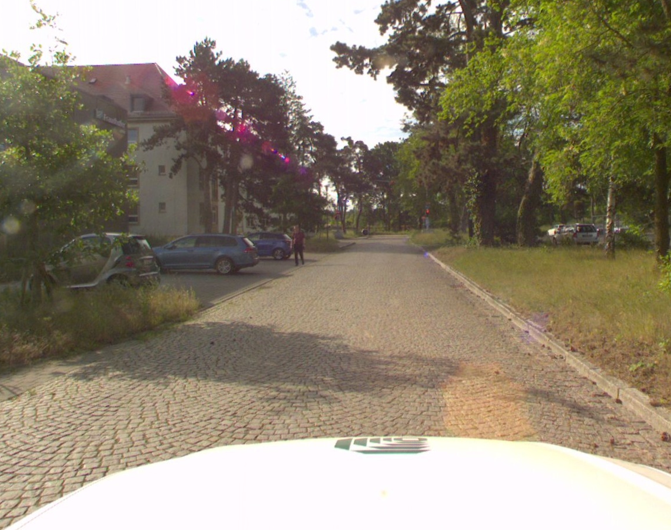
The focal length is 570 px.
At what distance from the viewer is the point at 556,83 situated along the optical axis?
29.3 ft

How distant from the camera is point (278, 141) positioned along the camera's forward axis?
5108cm

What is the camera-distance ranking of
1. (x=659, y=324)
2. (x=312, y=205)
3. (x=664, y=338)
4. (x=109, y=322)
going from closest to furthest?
(x=664, y=338), (x=659, y=324), (x=109, y=322), (x=312, y=205)

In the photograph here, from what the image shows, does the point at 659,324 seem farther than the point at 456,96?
No

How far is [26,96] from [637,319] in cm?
1030

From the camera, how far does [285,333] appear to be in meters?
8.59

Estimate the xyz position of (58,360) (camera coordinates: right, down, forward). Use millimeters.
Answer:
(-3410, 1140, 7411)

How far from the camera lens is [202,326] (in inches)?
381

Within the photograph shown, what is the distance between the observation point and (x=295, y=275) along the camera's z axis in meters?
20.0

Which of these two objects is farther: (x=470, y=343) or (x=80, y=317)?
(x=80, y=317)

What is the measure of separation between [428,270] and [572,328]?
13330 millimetres

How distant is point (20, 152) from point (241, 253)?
10254mm

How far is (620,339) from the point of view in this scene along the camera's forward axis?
639 centimetres

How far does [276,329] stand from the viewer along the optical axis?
29.7 feet

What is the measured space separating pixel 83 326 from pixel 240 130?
41769 mm

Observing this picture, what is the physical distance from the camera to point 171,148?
53.3 m

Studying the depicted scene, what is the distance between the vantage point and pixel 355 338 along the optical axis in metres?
8.00

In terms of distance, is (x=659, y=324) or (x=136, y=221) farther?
(x=136, y=221)

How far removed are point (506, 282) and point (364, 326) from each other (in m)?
5.92

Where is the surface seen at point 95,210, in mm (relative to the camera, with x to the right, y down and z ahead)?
(-4537, -1059, 11137)

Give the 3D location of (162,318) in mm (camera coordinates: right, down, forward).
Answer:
(-2997, 891, 10311)

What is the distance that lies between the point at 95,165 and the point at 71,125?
2.80 ft

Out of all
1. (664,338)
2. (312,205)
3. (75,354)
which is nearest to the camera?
(664,338)
